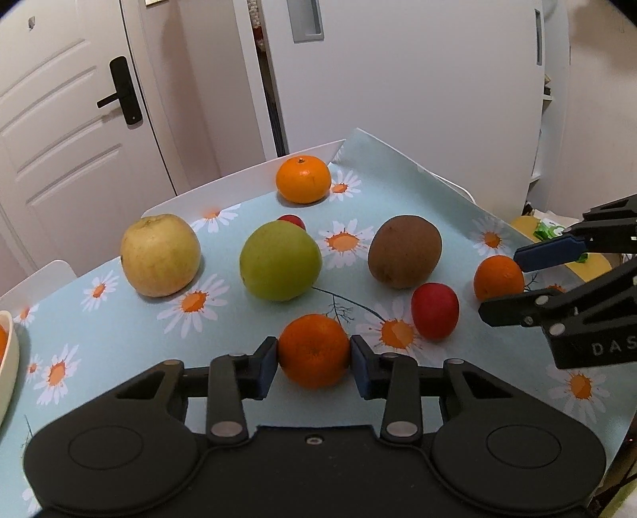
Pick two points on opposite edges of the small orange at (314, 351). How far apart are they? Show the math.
Actual span ≈ 3.6 cm
Edge pixels: (308, 314), (320, 388)
Span in the image = √((320 - 308)² + (388 - 314)²) = 75 px
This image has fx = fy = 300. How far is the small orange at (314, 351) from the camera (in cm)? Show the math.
Depth = focal length × actual span / span in the image = 300 × 3.6 / 75 = 14.4 cm
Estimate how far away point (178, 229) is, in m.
0.22
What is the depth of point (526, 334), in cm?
15.9
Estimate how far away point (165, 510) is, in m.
0.04
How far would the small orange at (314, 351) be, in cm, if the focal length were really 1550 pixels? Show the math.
Depth = focal length × actual span / span in the image = 1550 × 3.6 / 75 = 74.4 cm
